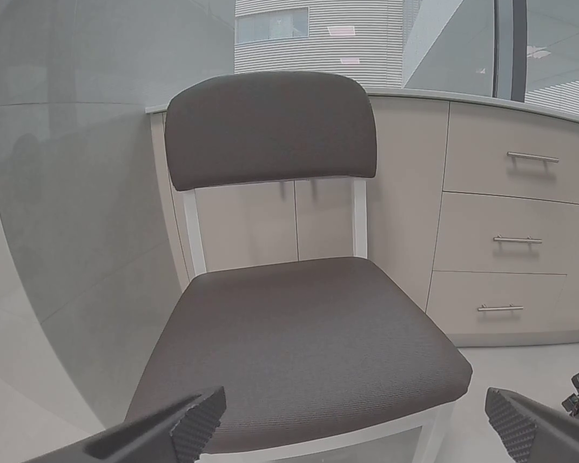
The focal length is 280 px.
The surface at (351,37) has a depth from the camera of 1135 millimeters.
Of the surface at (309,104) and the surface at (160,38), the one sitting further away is the surface at (160,38).
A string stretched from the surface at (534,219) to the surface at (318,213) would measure 593 millimeters.
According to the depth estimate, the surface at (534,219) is 565 millimeters from the camera.
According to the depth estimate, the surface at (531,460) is 43 millimeters from the camera.
